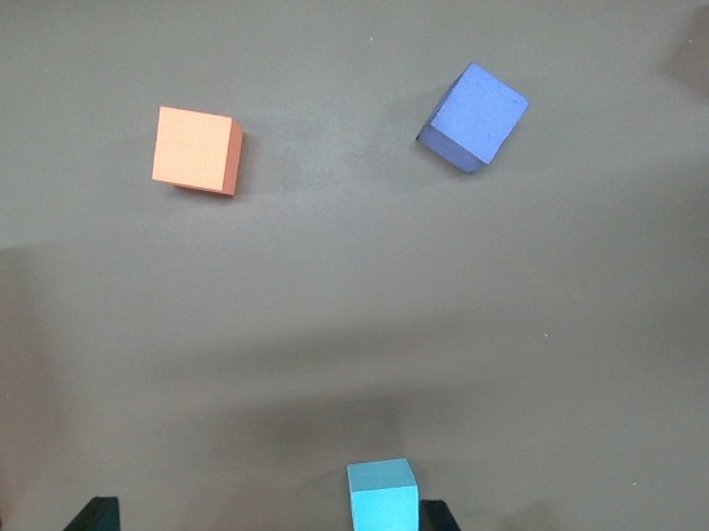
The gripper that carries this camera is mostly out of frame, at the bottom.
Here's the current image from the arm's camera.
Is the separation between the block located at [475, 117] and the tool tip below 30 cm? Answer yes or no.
No

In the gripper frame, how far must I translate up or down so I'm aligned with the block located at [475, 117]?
Up: 20.5 cm

